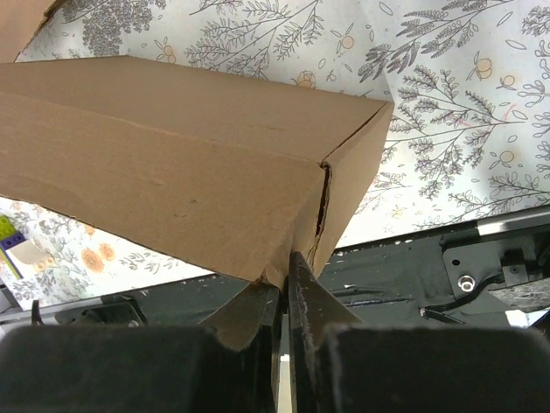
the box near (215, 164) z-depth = 14.6 cm
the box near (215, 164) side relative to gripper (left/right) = left
